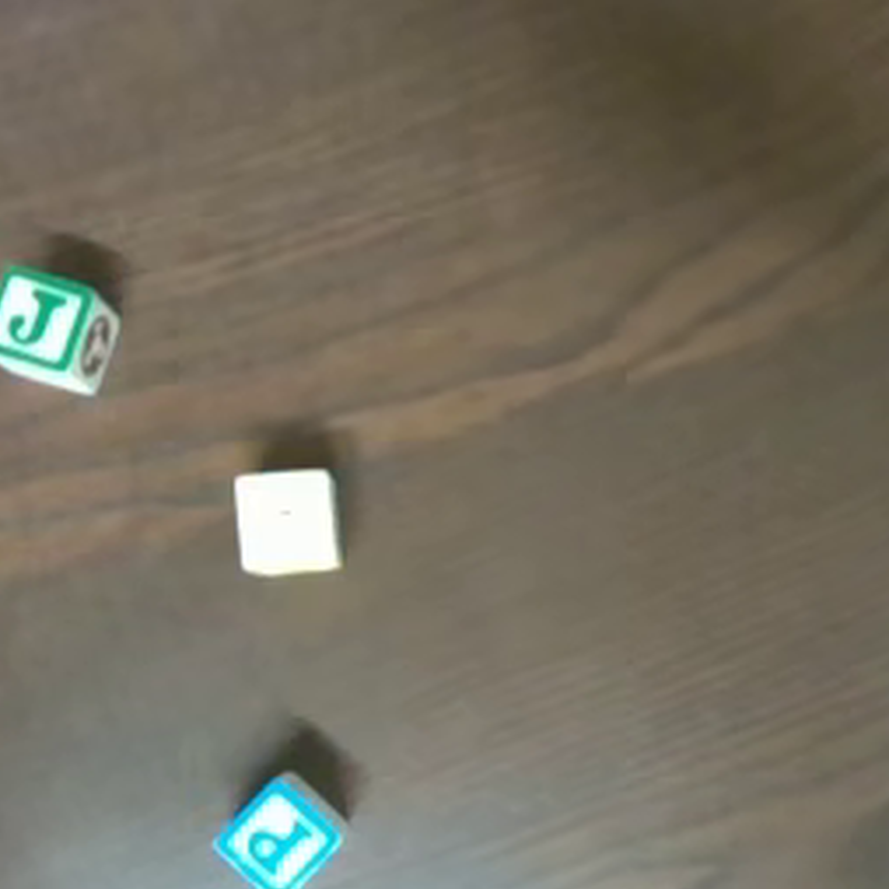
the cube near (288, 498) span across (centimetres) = 3.0
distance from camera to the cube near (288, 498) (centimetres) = 37.2
